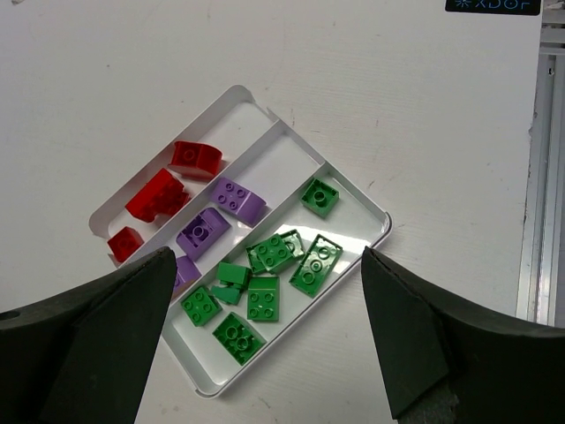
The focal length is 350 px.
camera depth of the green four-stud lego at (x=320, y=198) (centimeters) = 40.7
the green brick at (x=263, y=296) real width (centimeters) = 3.5
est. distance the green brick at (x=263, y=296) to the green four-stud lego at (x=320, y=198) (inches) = 5.1
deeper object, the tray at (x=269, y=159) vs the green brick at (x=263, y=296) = tray
